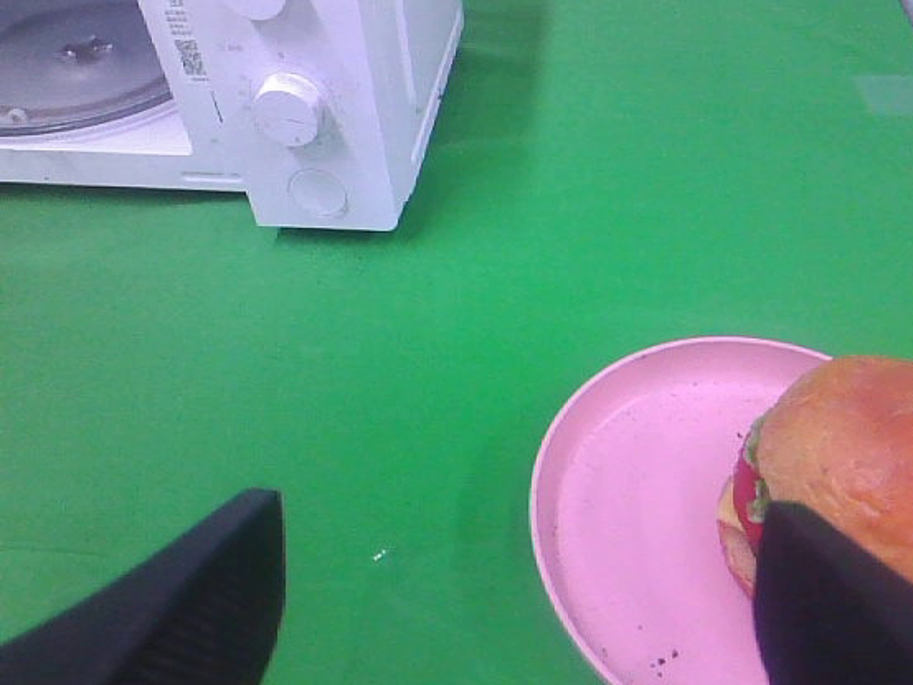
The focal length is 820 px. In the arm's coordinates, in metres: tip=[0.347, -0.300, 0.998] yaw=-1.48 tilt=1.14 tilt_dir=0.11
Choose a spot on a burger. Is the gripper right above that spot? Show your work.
Burger: pixel (884, 476)
Where the gripper would land: below the image
Gap right in the image ~ 0.130 m
Gap up in the image ~ 0.115 m
Image right, in the arm's axes = (cos(yaw), sin(yaw)) = (cos(-1.48), sin(-1.48)) = (0.091, -0.996)
Image up, in the arm's axes = (-sin(yaw), cos(yaw)) = (0.996, 0.091)
Move = gap right * image right + gap up * image up = 0.130 * (0.091, -0.996) + 0.115 * (0.996, 0.091) = (0.126, -0.119) m
Goal = tip + move = (0.347, -0.300) + (0.126, -0.119) = (0.473, -0.419) m
Length of the move = sqrt(0.126**2 + (-0.119)**2) = 0.173 m
Lined up (within 0.02 m)? 0.173 >= 0.02, so no
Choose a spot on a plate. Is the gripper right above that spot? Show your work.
Plate: pixel (644, 519)
Where the gripper would land: below the image
Gap right in the image ~ 0.054 m
Gap up in the image ~ 0.154 m
Image right, in the arm's axes = (cos(yaw), sin(yaw)) = (cos(-1.48), sin(-1.48)) = (0.091, -0.996)
Image up, in the arm's axes = (-sin(yaw), cos(yaw)) = (0.996, 0.091)
Move = gap right * image right + gap up * image up = 0.054 * (0.091, -0.996) + 0.154 * (0.996, 0.091) = (0.158, -0.040) m
Goal = tip + move = (0.347, -0.300) + (0.158, -0.040) = (0.505, -0.340) m
Length of the move = sqrt(0.158**2 + (-0.040)**2) = 0.163 m
Lined up (within 0.02 m)? 0.163 >= 0.02, so no
